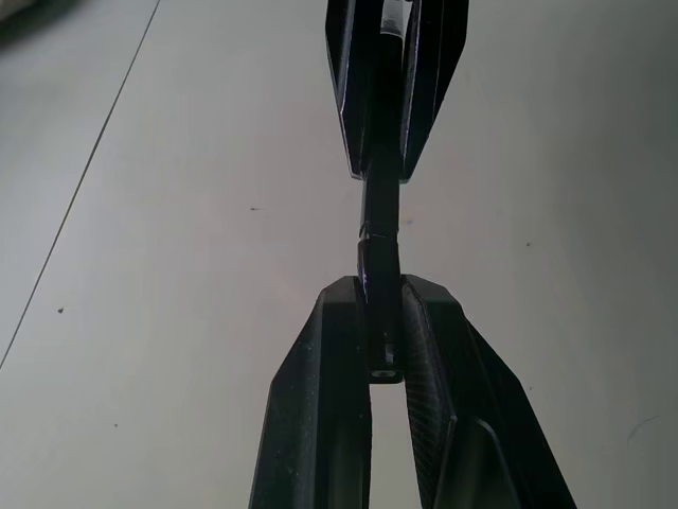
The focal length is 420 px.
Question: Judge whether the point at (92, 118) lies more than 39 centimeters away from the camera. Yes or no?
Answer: No.

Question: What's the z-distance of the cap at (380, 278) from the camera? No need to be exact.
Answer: 10 centimeters.

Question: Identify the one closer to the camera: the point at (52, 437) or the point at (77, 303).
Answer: The point at (52, 437).

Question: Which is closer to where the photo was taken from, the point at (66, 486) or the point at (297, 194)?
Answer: The point at (66, 486).

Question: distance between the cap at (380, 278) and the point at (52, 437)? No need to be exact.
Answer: 15 centimeters.

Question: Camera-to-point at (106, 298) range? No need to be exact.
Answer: 19 centimeters.

